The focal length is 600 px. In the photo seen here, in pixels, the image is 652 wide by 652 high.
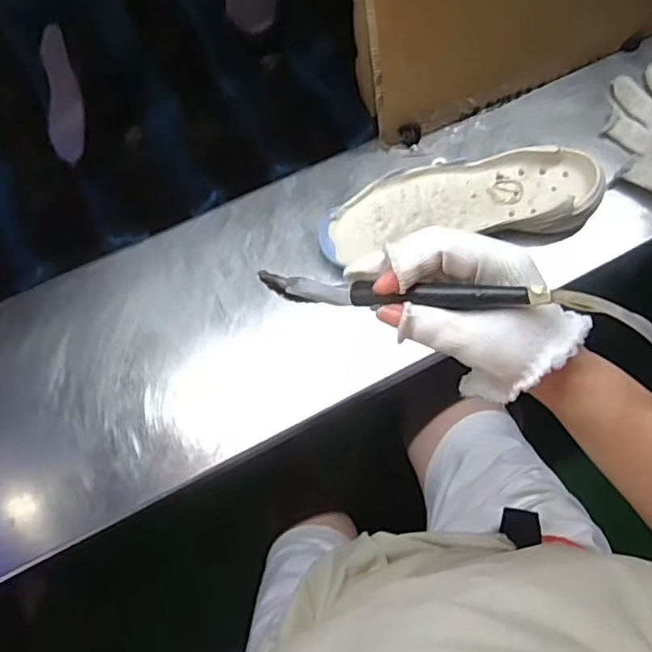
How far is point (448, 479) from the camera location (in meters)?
0.637

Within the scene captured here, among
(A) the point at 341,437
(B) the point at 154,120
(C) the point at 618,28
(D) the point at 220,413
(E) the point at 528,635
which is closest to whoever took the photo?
(E) the point at 528,635

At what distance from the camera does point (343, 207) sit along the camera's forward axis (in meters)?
0.610

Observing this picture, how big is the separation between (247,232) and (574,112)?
1.240 feet

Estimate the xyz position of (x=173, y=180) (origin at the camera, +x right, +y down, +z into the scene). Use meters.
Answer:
(-0.170, -0.169, 0.741)

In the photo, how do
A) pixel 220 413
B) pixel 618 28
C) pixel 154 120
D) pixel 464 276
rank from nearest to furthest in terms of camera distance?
1. pixel 464 276
2. pixel 220 413
3. pixel 618 28
4. pixel 154 120

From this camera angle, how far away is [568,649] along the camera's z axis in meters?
0.218

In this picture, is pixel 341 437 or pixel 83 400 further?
pixel 341 437

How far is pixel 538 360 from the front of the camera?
307mm

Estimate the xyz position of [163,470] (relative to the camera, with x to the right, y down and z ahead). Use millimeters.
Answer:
(-143, 133, 578)

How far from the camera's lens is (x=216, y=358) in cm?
60.0

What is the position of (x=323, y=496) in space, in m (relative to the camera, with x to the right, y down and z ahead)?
(0.002, 0.302, 1.065)

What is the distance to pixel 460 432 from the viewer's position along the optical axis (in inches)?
26.52

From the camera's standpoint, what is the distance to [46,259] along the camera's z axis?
2.330 ft

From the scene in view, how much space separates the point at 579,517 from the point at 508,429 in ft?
0.429

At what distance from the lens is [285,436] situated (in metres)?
0.585

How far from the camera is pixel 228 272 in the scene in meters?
0.622

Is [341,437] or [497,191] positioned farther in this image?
[341,437]

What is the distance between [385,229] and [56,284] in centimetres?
32.5

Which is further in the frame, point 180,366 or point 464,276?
point 180,366

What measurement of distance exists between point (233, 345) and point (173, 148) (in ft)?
0.930

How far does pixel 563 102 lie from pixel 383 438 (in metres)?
0.647

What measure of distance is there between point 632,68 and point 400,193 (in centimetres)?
31.2
